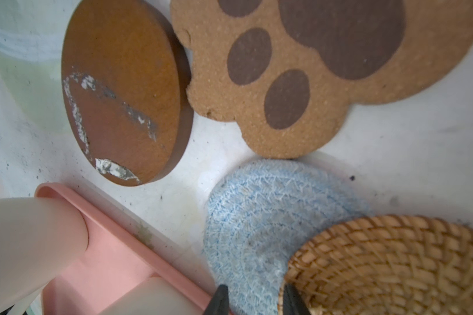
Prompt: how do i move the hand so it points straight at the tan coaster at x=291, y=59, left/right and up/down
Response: 1.7 cm right and 9.5 cm up.

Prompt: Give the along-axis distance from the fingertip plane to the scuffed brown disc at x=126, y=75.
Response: 7.0 cm.

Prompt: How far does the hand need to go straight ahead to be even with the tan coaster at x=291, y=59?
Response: 3.7 cm.

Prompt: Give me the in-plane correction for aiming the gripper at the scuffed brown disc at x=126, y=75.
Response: 7.5 cm left and 8.9 cm up.

